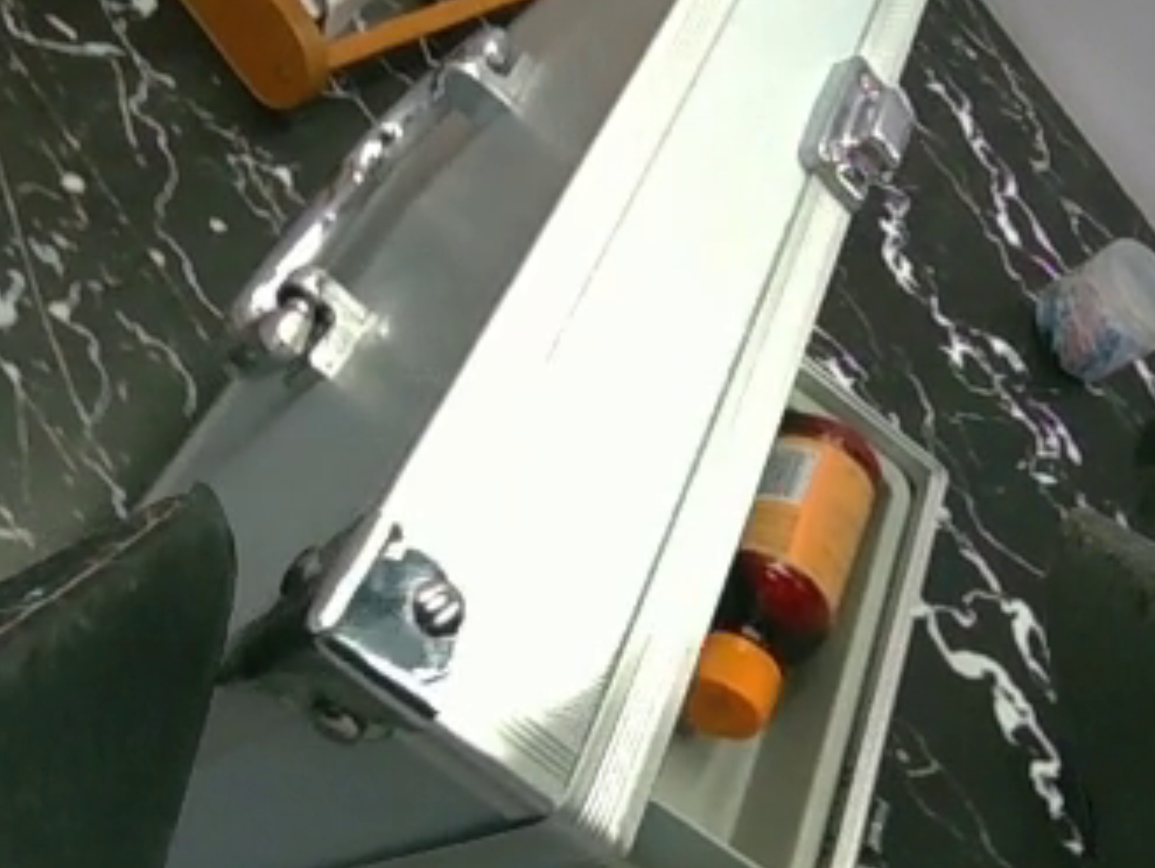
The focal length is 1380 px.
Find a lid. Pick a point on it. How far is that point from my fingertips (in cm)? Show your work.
Where the fingertips would meet: pixel (630, 538), depth ≈ 14.9 cm
Lid: pixel (736, 677), depth ≈ 36.8 cm
Ahead = object depth - fingertip depth = 36.8 - 14.9 = 21.9 cm
Right of the fingertips ≈ 2.6 cm
Down from the fingertips ≈ 6.5 cm
Total distance = √(ahead² + right² + down²) = √(21.9² + 2.6² + 6.5²) = 23.0 cm
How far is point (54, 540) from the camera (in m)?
0.397
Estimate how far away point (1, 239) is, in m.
0.429
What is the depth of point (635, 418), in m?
0.176
